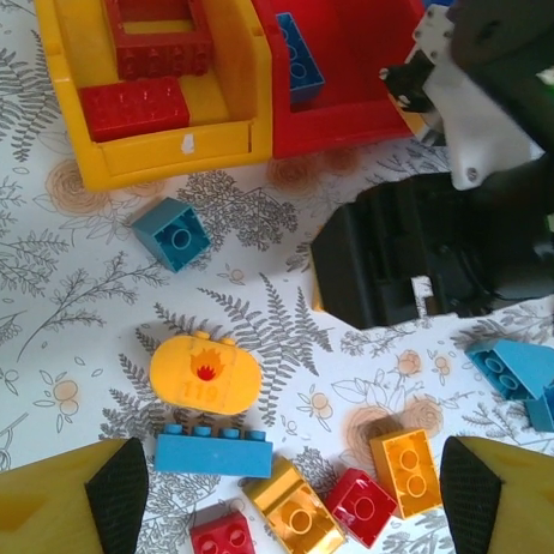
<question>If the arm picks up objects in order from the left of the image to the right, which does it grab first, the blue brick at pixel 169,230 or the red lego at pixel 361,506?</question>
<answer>the blue brick</answer>
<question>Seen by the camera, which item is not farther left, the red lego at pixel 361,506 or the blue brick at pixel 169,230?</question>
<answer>the red lego</answer>
